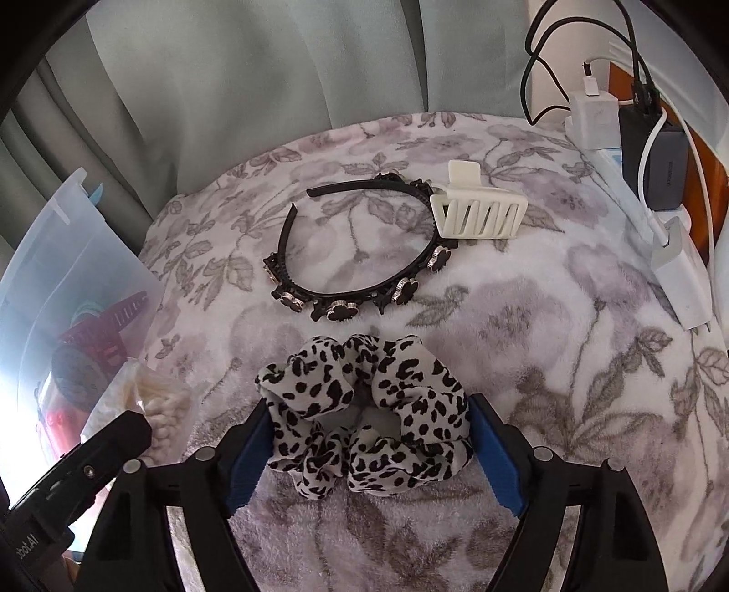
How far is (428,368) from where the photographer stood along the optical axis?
0.107 metres

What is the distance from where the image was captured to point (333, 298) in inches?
5.98

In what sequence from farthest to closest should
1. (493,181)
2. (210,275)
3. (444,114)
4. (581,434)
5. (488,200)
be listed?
(444,114), (210,275), (493,181), (488,200), (581,434)

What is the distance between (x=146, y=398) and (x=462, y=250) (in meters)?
0.190

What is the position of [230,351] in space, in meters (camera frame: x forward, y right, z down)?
(0.166, -0.090, 0.020)

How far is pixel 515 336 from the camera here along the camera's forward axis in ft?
0.397

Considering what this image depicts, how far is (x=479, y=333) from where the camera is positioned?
128 millimetres

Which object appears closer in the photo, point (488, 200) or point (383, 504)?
point (383, 504)

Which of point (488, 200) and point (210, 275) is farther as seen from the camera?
point (210, 275)

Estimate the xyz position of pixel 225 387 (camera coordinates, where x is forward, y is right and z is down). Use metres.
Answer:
(0.153, -0.089, 0.041)

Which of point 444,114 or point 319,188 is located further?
point 444,114

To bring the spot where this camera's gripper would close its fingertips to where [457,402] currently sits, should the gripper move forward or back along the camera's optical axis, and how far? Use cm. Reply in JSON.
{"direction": "back", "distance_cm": 2.9}

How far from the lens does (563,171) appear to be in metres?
0.170

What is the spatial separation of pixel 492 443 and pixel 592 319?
0.090 m

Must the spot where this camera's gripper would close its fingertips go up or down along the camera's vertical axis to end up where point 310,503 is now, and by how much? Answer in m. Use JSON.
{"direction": "down", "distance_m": 0.048}

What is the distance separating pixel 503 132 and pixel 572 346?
24.0cm

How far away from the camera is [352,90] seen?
222 mm

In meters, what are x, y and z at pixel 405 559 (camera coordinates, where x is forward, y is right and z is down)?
(0.085, 0.015, 0.100)

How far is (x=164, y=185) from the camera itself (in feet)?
1.113

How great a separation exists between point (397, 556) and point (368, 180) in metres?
0.242

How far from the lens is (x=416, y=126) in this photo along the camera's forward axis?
9.93 inches

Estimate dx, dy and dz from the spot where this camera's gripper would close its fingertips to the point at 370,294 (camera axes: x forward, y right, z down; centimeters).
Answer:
(1.9, -0.1, -5.1)

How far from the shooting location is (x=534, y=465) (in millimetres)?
64

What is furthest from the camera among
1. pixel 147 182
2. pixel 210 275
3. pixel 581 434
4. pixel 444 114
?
pixel 147 182

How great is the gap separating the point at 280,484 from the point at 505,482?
102 mm

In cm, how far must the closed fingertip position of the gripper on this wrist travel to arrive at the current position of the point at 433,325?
4.7

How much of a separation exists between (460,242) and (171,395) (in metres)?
0.177
